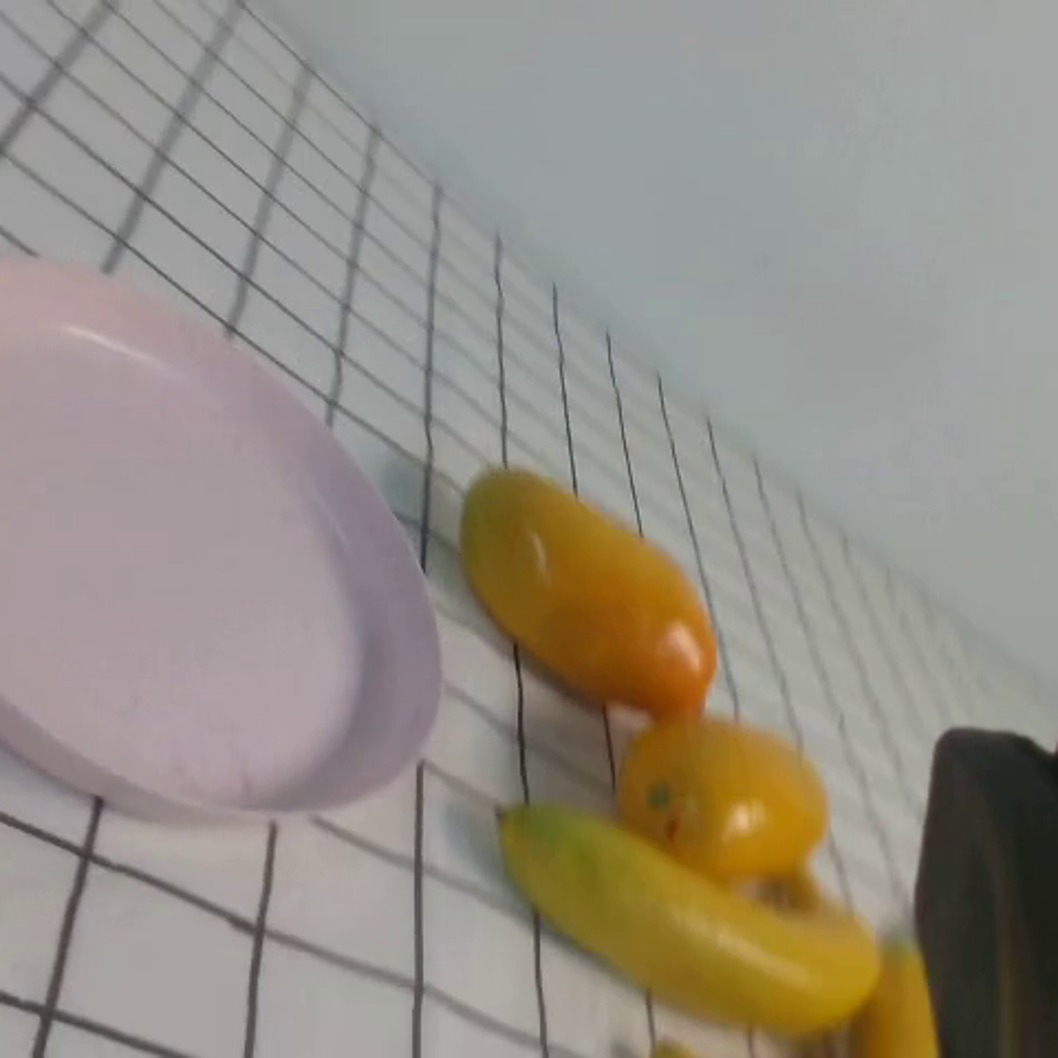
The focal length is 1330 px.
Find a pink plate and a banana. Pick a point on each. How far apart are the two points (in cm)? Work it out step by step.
Pink plate: at (122, 554), depth: about 36.6 cm
Banana: at (682, 926), depth: about 39.2 cm
Offset across the image: about 19.1 cm
Depth offset = 39.2 - 36.6 = 2.6 cm
Straight-line distance = sqrt(offset across the image^2 + depth offset^2) = sqrt(19.1^2 + 2.6^2) = 19.3 cm
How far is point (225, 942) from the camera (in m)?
0.31
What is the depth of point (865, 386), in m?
0.85
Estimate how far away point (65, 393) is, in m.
0.39
